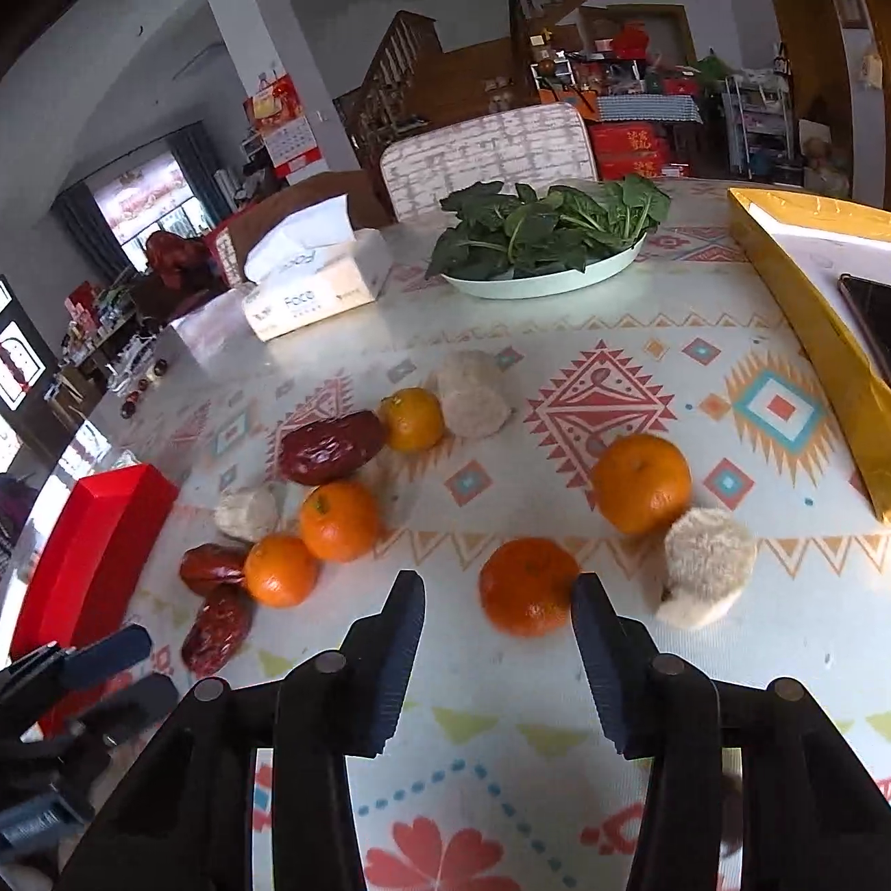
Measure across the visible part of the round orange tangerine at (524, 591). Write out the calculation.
Physical size ≈ 3.2 cm
Edge pixels: (514, 636), (538, 537)
Size in pixels = √((538 − 514)² + (636 − 537)²) = 102 px
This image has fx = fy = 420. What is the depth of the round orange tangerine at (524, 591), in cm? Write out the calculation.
Depth = focal length × physical size ÷ size in pixels = 420 × 3.2 ÷ 102 = 13.2 cm
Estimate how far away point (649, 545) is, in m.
0.149
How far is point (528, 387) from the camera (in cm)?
22.1
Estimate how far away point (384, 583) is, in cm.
16.9
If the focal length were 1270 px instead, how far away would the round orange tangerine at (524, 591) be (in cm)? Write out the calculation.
Depth = focal length × physical size ÷ size in pixels = 1270 × 3.2 ÷ 102 = 39.8 cm
